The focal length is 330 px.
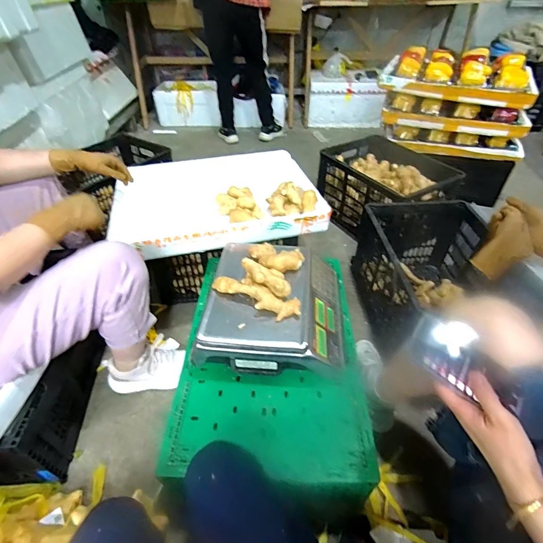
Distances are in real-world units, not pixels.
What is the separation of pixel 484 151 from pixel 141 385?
5.703 ft

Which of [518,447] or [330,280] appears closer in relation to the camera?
[518,447]

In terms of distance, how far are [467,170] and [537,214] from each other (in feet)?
3.929

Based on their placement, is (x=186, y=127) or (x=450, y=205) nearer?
(x=450, y=205)

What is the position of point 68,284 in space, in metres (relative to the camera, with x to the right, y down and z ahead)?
(-0.378, 0.025, 0.612)

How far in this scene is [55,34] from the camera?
1.516 meters

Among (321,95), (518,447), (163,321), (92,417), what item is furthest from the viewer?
(321,95)

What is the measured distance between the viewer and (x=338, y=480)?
1.890 ft

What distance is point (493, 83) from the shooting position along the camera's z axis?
138.6cm

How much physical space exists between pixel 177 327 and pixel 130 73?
85.51 inches

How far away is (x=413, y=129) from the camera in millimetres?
1567

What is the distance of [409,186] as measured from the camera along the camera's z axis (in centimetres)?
133.8

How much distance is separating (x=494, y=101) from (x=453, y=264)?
723mm

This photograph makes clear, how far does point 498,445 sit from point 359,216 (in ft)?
3.905

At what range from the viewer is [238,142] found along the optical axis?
7.322 feet

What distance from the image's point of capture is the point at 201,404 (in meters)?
0.675

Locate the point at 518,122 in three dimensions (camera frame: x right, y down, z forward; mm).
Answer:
(1071, -648, 1428)

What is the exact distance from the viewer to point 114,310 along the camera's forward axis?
2.143 ft

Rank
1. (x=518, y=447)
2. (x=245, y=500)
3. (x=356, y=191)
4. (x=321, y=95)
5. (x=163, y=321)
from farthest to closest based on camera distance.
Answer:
1. (x=321, y=95)
2. (x=356, y=191)
3. (x=163, y=321)
4. (x=245, y=500)
5. (x=518, y=447)

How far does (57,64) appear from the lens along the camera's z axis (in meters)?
1.505

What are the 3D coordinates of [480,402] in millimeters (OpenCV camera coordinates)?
(233, 146, 368)

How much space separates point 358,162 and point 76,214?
1.240 meters

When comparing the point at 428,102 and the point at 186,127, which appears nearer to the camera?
the point at 428,102
